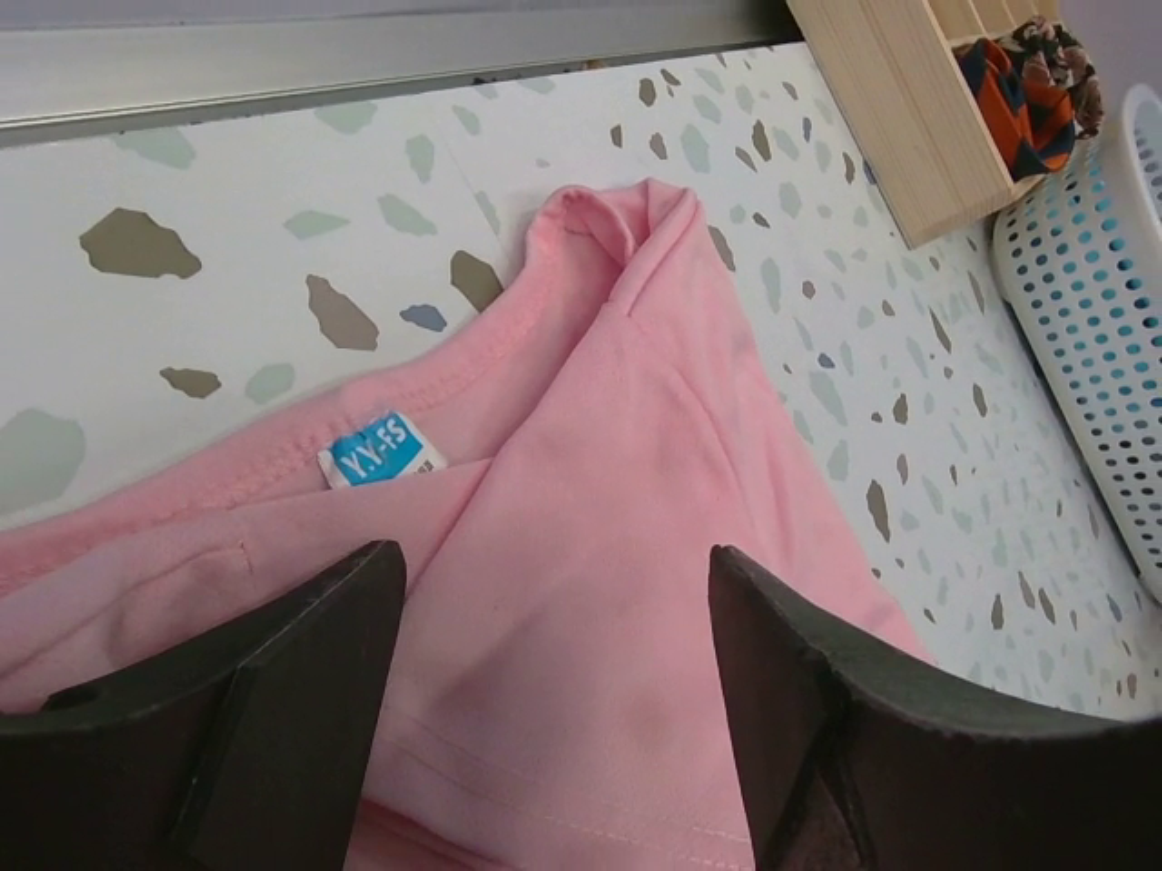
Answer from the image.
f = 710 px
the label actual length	23 mm
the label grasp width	13 mm
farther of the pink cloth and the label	The pink cloth
